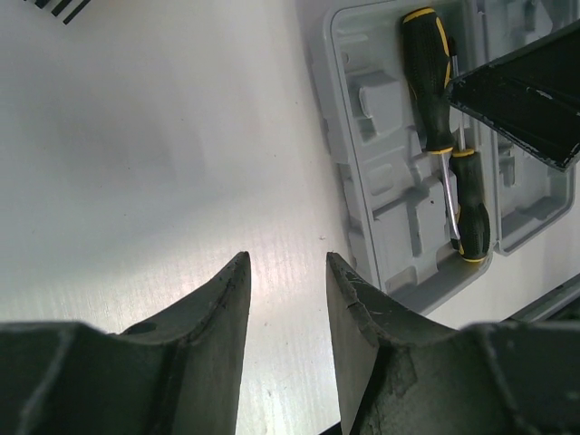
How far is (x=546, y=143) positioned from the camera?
0.168 meters

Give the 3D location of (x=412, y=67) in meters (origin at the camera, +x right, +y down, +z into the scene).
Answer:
(0.072, -0.091, 0.211)

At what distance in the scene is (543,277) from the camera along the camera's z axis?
1.232 feet

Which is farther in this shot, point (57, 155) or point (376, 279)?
point (376, 279)

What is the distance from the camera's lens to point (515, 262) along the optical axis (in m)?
0.338

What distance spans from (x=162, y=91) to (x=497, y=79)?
0.167 meters

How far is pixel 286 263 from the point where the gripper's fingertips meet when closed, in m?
0.057

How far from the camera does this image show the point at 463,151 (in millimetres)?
244

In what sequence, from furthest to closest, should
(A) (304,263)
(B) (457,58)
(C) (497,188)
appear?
(C) (497,188)
(B) (457,58)
(A) (304,263)

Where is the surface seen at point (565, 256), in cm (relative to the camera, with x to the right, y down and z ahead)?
(30.7, 4.3, 39.3)

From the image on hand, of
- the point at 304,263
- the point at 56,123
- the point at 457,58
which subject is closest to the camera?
the point at 56,123

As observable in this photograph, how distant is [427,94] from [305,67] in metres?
0.079

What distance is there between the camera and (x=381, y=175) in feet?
0.708

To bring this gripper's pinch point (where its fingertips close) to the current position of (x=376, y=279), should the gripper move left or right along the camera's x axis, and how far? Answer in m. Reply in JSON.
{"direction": "right", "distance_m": 0.055}

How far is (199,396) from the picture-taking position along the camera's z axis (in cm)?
6.7

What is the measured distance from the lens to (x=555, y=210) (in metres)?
0.330

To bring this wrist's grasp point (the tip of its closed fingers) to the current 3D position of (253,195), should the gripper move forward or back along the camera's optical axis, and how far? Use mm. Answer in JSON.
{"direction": "forward", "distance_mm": 38}

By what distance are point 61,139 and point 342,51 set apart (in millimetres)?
144

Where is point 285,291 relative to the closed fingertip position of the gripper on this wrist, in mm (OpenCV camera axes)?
(-2, 25, 59)

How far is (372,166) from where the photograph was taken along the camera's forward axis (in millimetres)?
211

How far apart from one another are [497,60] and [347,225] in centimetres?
12.0

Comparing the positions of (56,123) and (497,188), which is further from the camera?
(497,188)

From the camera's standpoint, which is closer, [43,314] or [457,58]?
[43,314]

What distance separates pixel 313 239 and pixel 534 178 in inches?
9.86

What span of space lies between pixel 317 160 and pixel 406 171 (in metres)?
0.062

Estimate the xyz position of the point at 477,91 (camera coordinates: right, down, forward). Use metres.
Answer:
(0.101, -0.069, 0.191)

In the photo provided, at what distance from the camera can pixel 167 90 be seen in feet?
0.517
